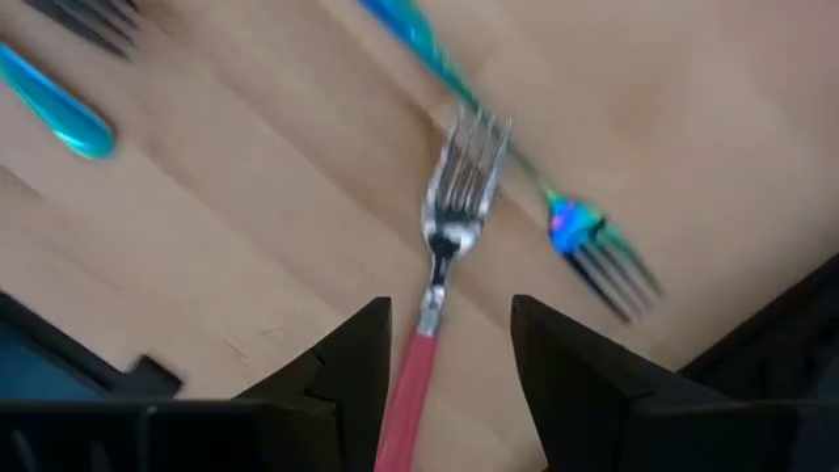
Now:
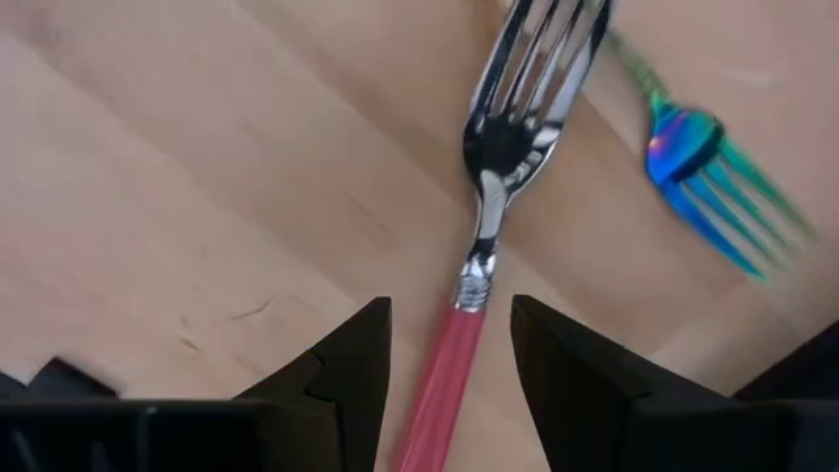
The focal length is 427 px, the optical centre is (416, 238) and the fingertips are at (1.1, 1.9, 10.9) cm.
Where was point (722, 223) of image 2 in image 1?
[605, 282]
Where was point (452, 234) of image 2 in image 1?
[417, 280]
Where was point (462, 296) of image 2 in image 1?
[421, 324]
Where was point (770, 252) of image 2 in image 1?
[636, 305]
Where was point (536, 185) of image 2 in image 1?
[475, 250]
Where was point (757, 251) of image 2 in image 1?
[627, 303]
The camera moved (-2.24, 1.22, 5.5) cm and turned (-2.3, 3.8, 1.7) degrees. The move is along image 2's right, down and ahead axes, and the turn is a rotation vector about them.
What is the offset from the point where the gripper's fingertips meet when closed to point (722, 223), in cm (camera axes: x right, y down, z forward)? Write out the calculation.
Match in image 1: (605, 282)
Lens distortion: small
Corrected for the turn = (605, 282) rotated by (2.3, -3.8, -1.7) degrees = (572, 259)
Parallax in x = 572 - 722 = -150 px
Pixels from centre = 572 - 416 = 156 px
Depth = (focal length * move right - pixels from centre * move ahead) / parallax = (427 * (-2.24) - 156 * 5.5) / (-150) = (-956.48 - 858) / (-150) = -1814.48 / (-150) = 12.1 cm
Right of the camera = (x - centre x) * depth / focal length = (722 - 416) * 12.1 / 427 = 8.7 cm
Down from the camera = (y - centre y) * depth / focal length = (223 - 238) * 12.1 / 427 = -0.4 cm
From the fingertips = (right, down, depth) - fingertips = (8.7, -0.4, 12.1) - (1.1, 1.9, 10.9) = (7.6, -2.3, 1.2) cm
If I closed now, would that point be between the fingertips? no
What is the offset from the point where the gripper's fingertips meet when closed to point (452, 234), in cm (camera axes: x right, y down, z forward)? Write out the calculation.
Match in image 1: (417, 280)
Lens distortion: small
Corrected for the turn = (417, 280) rotated by (2.3, -3.8, -1.7) degrees = (390, 263)
Parallax in x = 390 - 452 = -62 px
Pixels from centre = 390 - 416 = -26 px
Depth = (focal length * move right - pixels from centre * move ahead) / parallax = (427 * (-2.24) - (-26) * 5.5) / (-62) = (-956.48 - (-143)) / (-62) = -813.48 / (-62) = 13.1 cm
Right of the camera = (x - centre x) * depth / focal length = (452 - 416) * 13.1 / 427 = 1.1 cm
Down from the camera = (y - centre y) * depth / focal length = (234 - 238) * 13.1 / 427 = -0.1 cm
From the fingertips = (right, down, depth) - fingertips = (1.1, -0.1, 13.1) - (1.1, 1.9, 10.9) = (0.0, -2.0, 2.2) cm
If I closed now, would that point be between the fingertips? no
